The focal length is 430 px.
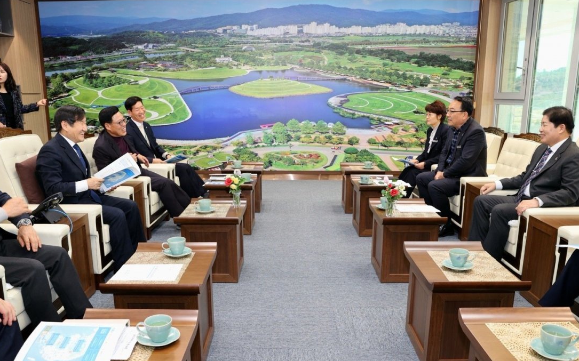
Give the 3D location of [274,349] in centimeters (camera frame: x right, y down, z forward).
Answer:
(-8, 88, 223)

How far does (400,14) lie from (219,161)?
12.0 ft

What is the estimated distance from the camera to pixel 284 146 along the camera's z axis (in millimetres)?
6888

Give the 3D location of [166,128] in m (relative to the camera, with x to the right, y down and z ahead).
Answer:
(-1.97, -0.83, 6.83)

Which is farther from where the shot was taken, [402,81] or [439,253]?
[402,81]

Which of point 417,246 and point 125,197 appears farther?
point 125,197

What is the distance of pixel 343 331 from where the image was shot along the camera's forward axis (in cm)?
240

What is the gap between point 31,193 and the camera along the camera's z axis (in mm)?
2946

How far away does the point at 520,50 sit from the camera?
19.0 feet

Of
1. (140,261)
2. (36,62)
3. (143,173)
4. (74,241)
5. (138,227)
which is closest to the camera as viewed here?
(140,261)

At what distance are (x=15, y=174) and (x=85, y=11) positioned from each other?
4582 millimetres

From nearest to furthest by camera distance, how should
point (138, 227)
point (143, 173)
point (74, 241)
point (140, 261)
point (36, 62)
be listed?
point (140, 261)
point (74, 241)
point (138, 227)
point (143, 173)
point (36, 62)

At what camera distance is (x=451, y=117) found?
412cm

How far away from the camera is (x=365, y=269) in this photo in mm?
3271

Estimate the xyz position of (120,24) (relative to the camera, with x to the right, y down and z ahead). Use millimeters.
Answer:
(-2627, -2420, 6585)

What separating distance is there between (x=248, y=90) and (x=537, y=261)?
198 inches

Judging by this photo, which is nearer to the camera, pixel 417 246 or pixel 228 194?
pixel 417 246

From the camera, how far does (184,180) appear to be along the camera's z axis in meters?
4.98

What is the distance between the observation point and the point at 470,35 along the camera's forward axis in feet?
21.5

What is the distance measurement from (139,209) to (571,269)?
3075 mm

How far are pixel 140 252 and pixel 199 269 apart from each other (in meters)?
0.44

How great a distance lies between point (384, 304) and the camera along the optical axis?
107 inches

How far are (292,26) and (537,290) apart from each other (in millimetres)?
5267
